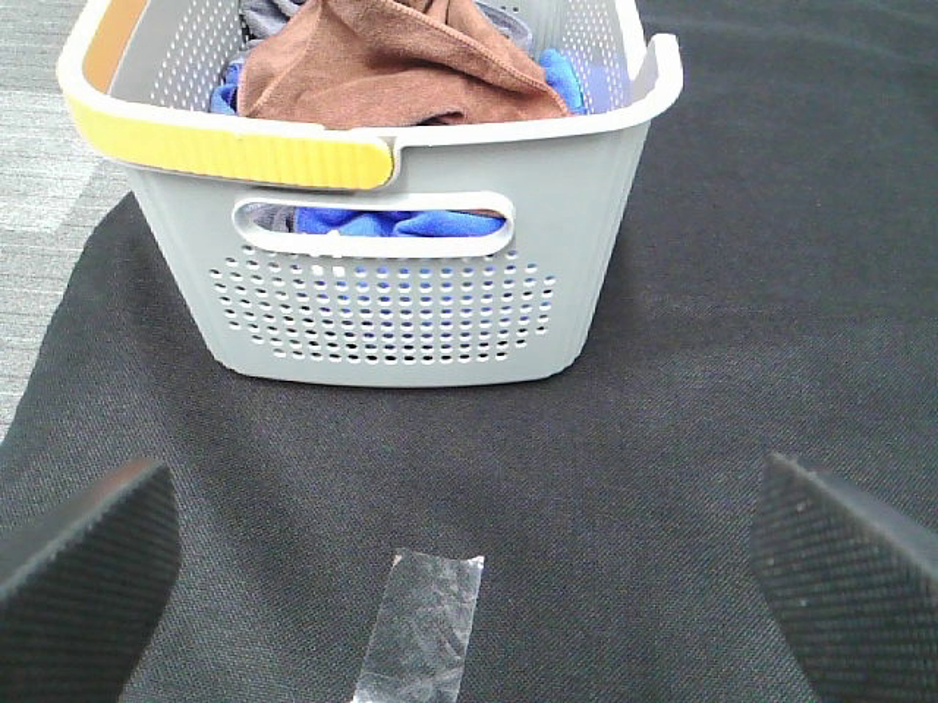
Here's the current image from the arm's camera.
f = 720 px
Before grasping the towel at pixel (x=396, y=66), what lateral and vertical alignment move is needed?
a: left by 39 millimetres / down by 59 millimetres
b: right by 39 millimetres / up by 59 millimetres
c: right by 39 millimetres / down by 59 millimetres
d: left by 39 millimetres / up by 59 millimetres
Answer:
d: left by 39 millimetres / up by 59 millimetres
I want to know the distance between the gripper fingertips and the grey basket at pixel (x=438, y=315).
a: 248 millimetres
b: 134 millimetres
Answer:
a: 248 millimetres
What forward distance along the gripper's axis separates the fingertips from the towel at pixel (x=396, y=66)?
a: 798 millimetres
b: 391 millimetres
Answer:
b: 391 millimetres
